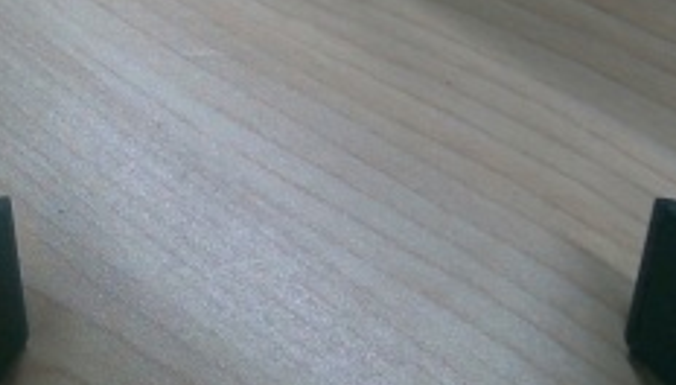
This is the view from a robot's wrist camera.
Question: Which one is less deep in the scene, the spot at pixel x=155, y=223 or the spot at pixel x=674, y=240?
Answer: the spot at pixel x=674, y=240

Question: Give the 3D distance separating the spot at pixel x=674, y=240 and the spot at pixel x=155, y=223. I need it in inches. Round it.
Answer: ~3 inches

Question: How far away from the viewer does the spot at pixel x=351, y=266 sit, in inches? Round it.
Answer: ~5 inches

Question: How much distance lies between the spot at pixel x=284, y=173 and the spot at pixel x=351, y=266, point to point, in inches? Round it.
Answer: ~1 inch

